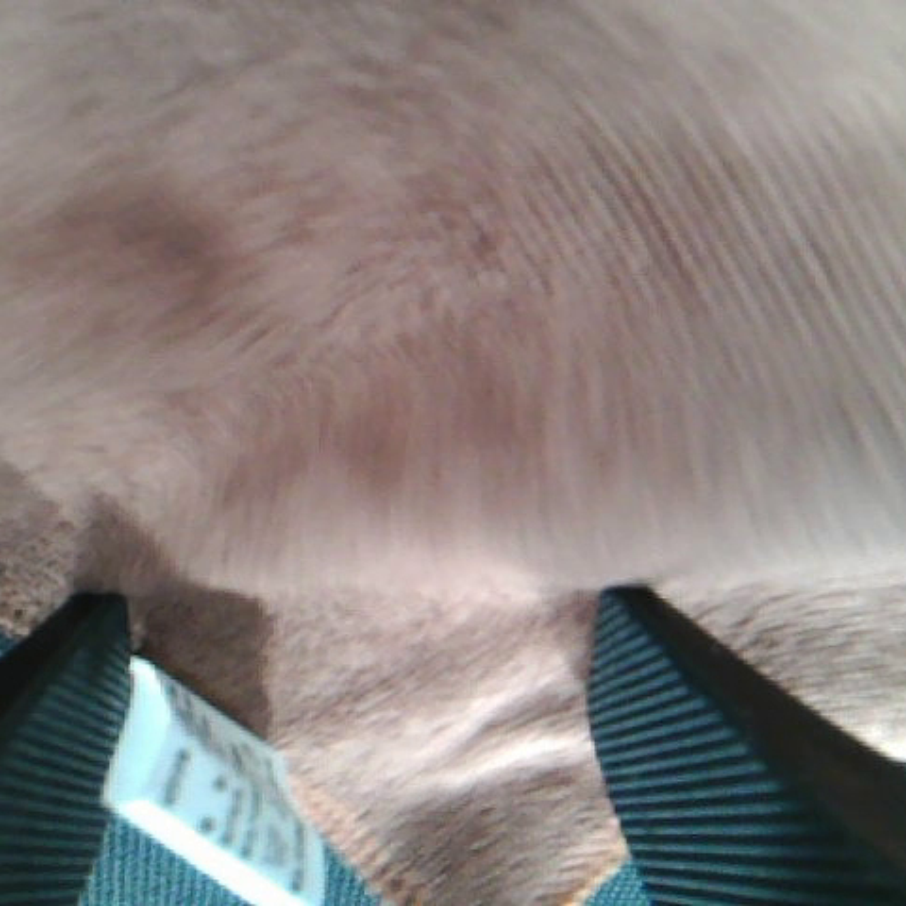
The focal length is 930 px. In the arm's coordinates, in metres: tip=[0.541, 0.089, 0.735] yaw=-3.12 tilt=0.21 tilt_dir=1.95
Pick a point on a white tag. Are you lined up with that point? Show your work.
White tag: at (210, 793)
Where the gripper would land: (354, 640)
Offset right in the image ≈ -0.018 m
Offset up in the image ≈ -0.008 m
Image right, in the arm's axes = (cos(yaw), sin(yaw)) = (cos(-3.12), sin(-3.12)) = (-1.000, -0.022)
Image up, in the arm's axes = (-sin(yaw), cos(yaw)) = (0.022, -1.000)
Move = offset right × image right + offset up × image up = -0.018 × (-1.000, -0.022) + (-0.008) × (0.022, -1.000) = (0.018, 0.008) m
New position = tip + move = (0.541, 0.089) + (0.018, 0.008) = (0.559, 0.097) m
Length of the move = √(0.018² + 0.008²) = 0.01970 m
Lined up (within 0.02 m)? 0.01970 < 0.02, so yes
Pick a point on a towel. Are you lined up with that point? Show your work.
Towel: at (382, 342)
Where the gripper would land: (354, 640)
Offset right in the image ≈ 0.003 m
Offset up in the image ≈ 0.044 m
Image right, in the arm's axes = (cos(yaw), sin(yaw)) = (cos(-3.12), sin(-3.12)) = (-1.000, -0.022)
Image up, in the arm's axes = (-sin(yaw), cos(yaw)) = (0.022, -1.000)
Move = offset right × image right + offset up × image up = 0.003 × (-1.000, -0.022) + 0.044 × (0.022, -1.000) = (-0.002, -0.044) m
New position = tip + move = (0.541, 0.089) + (-0.002, -0.044) = (0.539, 0.045) m
Length of the move = √((-0.002)² + (-0.044)²) = 0.044 m
Lined up (within 0.02 m)? 0.044 ≥ 0.02, so no
